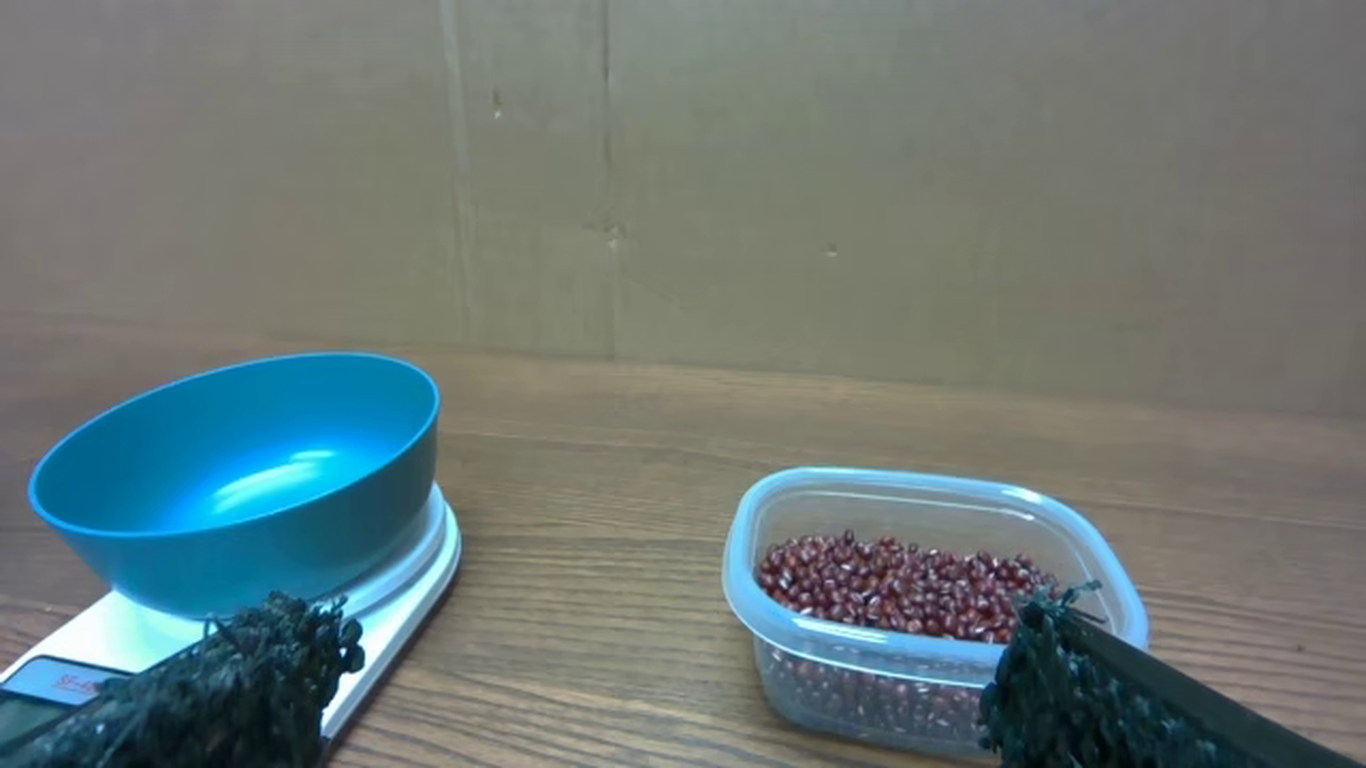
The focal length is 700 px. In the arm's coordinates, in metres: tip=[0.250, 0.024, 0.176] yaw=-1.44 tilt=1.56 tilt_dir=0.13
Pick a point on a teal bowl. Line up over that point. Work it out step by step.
Teal bowl: at (235, 489)
Spot straight below the gripper: below the picture
Gap right in the picture: about -0.244 m
Gap up in the picture: about 0.243 m
Picture right, in the arm's axes = (cos(yaw), sin(yaw)) = (cos(-1.44), sin(-1.44)) = (0.130, -0.991)
Picture up, in the arm's axes = (-sin(yaw), cos(yaw)) = (0.991, 0.130)
Move = gap right * picture right + gap up * picture up = -0.244 * (0.130, -0.991) + 0.243 * (0.991, 0.130) = (0.209, 0.273) m
Goal = tip + move = (0.250, 0.024) + (0.209, 0.273) = (0.459, 0.297) m
Length of the move = sqrt(0.209^2 + 0.273^2) = 0.344 m
Already lined up (within 0.02 m)? 0.344 >= 0.02, so no
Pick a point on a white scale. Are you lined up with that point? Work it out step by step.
White scale: at (120, 636)
Spot straight below the gripper: below the picture
Gap right in the picture: about -0.254 m
Gap up in the picture: about 0.158 m
Picture right, in the arm's axes = (cos(yaw), sin(yaw)) = (cos(-1.44), sin(-1.44)) = (0.130, -0.991)
Picture up, in the arm's axes = (-sin(yaw), cos(yaw)) = (0.991, 0.130)
Move = gap right * picture right + gap up * picture up = -0.254 * (0.130, -0.991) + 0.158 * (0.991, 0.130) = (0.124, 0.272) m
Goal = tip + move = (0.250, 0.024) + (0.124, 0.272) = (0.374, 0.296) m
Length of the move = sqrt(0.124^2 + 0.272^2) = 0.299 m
Lined up (within 0.02 m)? 0.299 >= 0.02, so no
